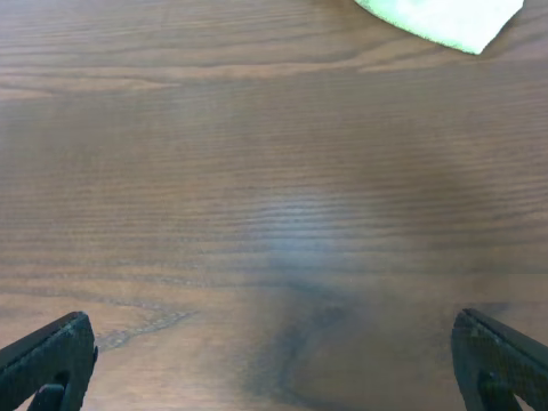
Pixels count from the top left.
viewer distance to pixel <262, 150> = 25 centimetres
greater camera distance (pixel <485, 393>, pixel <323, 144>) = pixel <323, 144>
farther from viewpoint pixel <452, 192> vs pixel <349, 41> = pixel <349, 41>
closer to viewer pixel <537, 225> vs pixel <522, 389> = pixel <522, 389>
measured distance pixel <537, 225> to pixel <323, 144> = 13 centimetres
